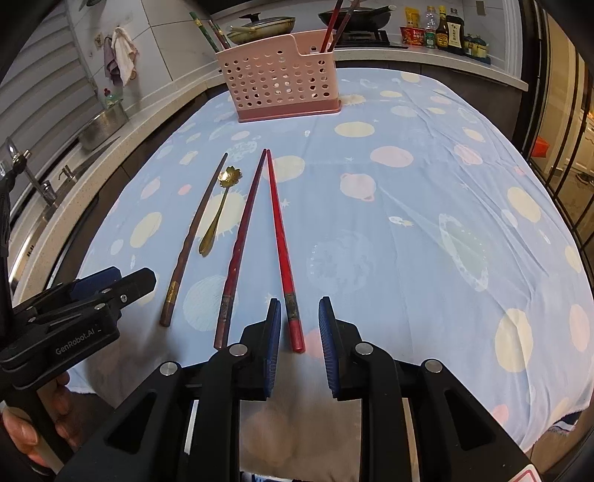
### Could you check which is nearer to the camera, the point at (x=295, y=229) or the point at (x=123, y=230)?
The point at (x=295, y=229)

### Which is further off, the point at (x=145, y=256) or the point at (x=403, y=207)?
The point at (x=145, y=256)

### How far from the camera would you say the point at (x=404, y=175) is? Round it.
Approximately 0.20 m

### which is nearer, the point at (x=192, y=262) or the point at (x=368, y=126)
The point at (x=192, y=262)

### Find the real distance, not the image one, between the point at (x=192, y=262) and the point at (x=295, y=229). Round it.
Approximately 0.10 m

